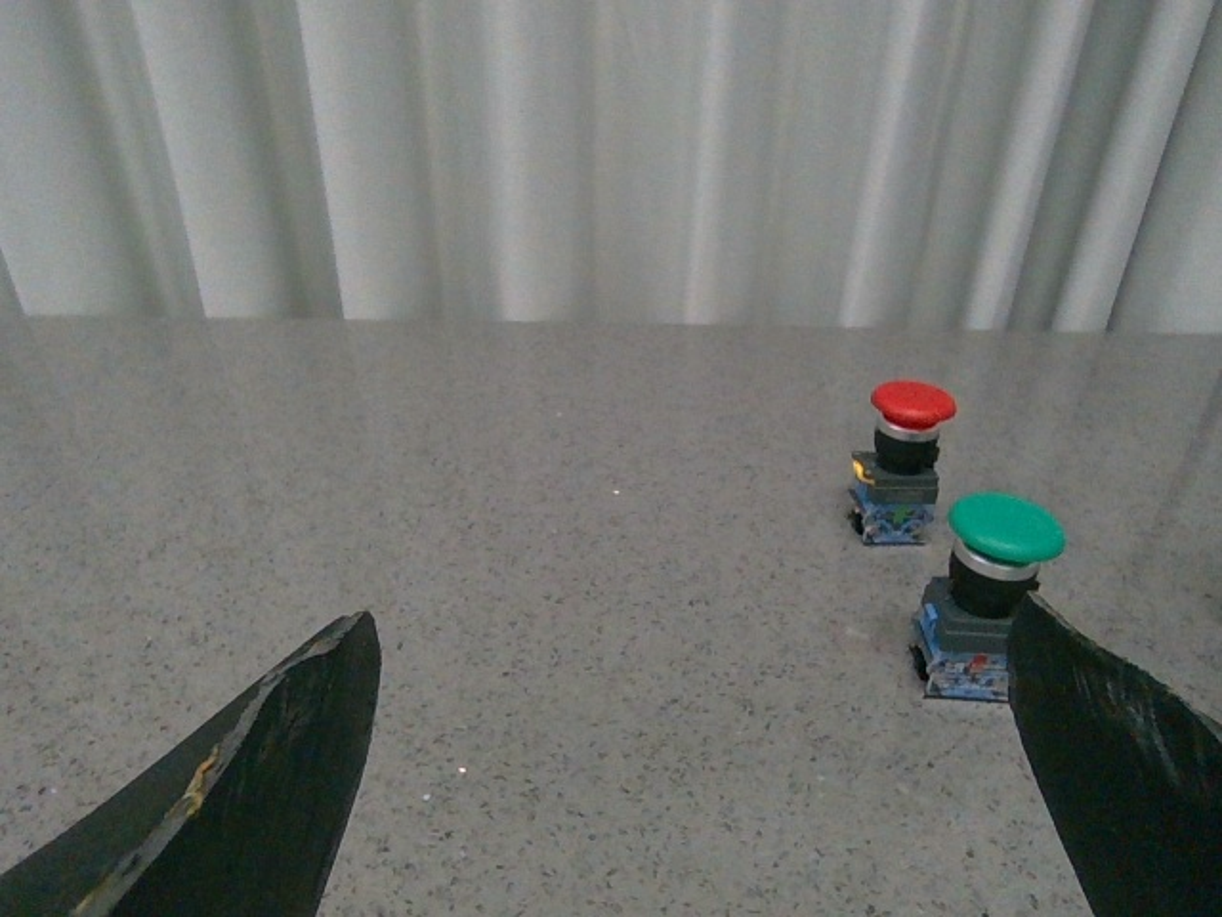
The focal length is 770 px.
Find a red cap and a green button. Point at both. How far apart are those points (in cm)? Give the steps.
Red cap: pixel (913, 405), depth ≈ 35.3 cm
Green button: pixel (1003, 526), depth ≈ 26.7 cm
Offset across the image ≈ 5.0 cm
Depth offset = 35.3 - 26.7 = 8.6 cm
Distance = sqrt(offset across the image^2 + depth offset^2) = sqrt(5.0^2 + 8.6^2) = 9.9 cm
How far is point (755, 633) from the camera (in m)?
0.327
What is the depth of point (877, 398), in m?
0.363
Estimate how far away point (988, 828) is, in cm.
24.7
